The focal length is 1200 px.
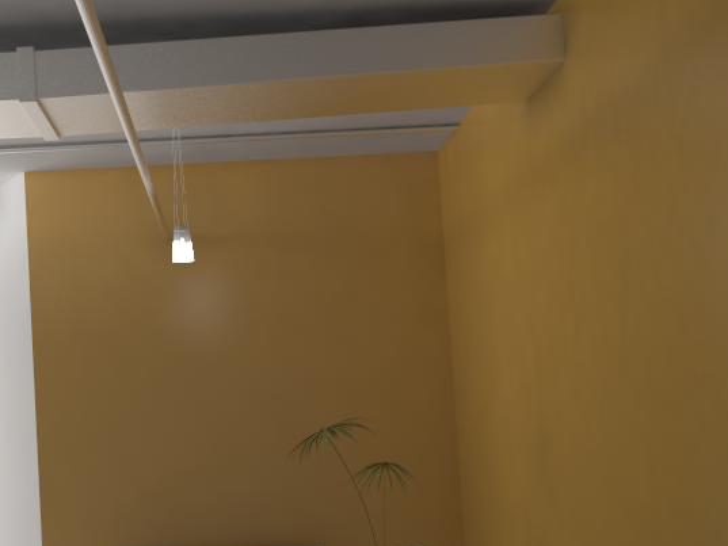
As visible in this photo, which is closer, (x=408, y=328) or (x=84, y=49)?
(x=84, y=49)

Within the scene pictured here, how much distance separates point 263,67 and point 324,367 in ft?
15.5

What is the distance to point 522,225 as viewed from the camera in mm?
8827

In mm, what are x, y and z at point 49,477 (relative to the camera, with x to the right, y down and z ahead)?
(-2992, 1946, 11178)

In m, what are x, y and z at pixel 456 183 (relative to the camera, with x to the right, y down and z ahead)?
(0.83, -0.81, 11.16)

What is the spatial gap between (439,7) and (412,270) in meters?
4.42

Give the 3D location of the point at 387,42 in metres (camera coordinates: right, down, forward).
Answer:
(0.13, -1.41, 7.50)

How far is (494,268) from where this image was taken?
979 centimetres

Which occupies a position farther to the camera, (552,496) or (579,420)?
(552,496)

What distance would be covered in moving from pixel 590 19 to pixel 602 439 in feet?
7.98

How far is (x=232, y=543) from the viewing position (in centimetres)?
1130

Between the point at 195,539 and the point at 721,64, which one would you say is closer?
the point at 721,64

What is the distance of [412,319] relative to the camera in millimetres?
11755

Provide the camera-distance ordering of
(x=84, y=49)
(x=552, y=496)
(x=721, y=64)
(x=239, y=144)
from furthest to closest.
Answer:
(x=239, y=144) → (x=552, y=496) → (x=84, y=49) → (x=721, y=64)

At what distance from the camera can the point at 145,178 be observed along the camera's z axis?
8.56 meters

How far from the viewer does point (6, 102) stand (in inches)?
286

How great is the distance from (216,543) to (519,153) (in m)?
4.93

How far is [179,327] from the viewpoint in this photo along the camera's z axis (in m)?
11.5

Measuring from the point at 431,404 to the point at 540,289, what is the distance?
11.5 feet

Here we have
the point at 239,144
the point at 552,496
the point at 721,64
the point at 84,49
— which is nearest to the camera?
the point at 721,64

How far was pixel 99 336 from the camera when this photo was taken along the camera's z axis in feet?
37.4

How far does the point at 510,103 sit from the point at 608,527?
3.35 metres

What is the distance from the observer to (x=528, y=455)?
8950mm
